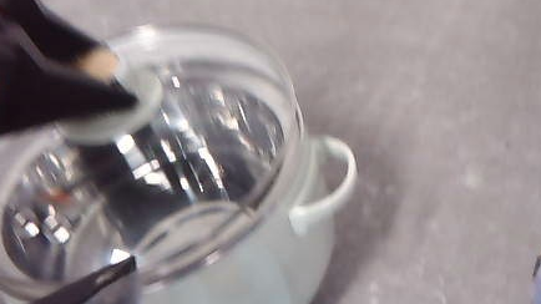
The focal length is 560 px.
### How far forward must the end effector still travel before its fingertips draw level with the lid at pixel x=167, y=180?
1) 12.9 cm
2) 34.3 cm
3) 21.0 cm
2) 34.3 cm

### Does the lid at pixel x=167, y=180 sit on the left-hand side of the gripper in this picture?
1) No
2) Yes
2) Yes

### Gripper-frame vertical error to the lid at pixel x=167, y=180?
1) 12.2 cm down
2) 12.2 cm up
1) 12.2 cm down

